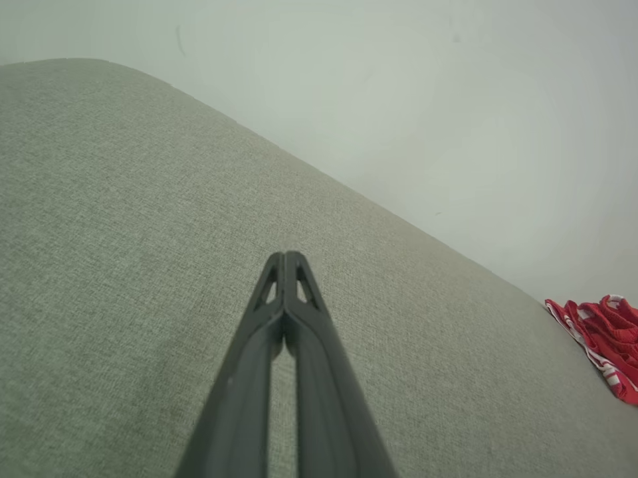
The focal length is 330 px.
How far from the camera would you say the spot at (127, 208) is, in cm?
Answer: about 19.1 cm
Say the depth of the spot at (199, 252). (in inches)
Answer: about 7.8 in
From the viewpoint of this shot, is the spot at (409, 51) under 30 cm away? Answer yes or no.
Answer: no
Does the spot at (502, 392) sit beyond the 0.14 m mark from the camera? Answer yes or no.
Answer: yes
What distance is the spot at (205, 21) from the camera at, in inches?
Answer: about 18.3 in
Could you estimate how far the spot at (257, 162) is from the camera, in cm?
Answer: about 32.7 cm
